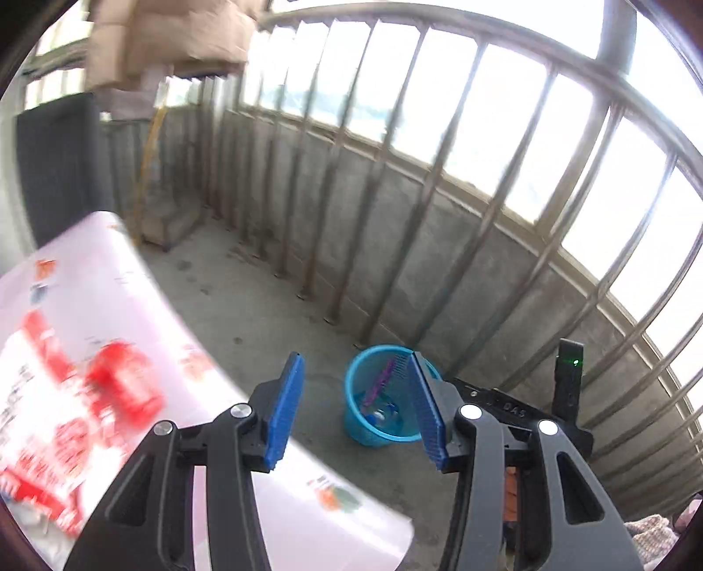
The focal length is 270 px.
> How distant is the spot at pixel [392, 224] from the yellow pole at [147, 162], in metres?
1.086 m
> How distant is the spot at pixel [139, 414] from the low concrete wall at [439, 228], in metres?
0.731 m
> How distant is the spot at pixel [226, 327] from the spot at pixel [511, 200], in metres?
0.934 m
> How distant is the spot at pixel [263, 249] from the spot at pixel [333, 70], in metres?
0.767 m
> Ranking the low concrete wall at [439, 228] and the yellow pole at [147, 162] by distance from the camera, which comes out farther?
The yellow pole
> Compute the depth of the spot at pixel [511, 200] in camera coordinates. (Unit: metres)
0.586 m
